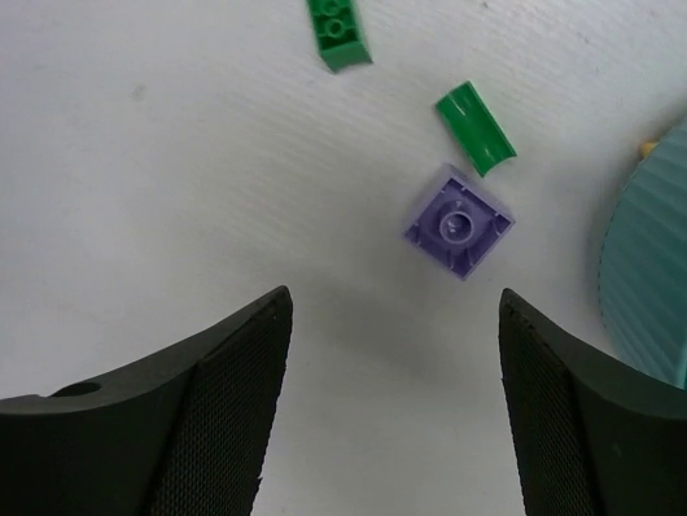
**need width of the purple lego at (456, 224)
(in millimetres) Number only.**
33

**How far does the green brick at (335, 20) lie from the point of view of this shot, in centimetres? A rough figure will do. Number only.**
17

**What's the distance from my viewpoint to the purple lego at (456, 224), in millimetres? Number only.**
196

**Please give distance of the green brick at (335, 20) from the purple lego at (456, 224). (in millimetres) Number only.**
85

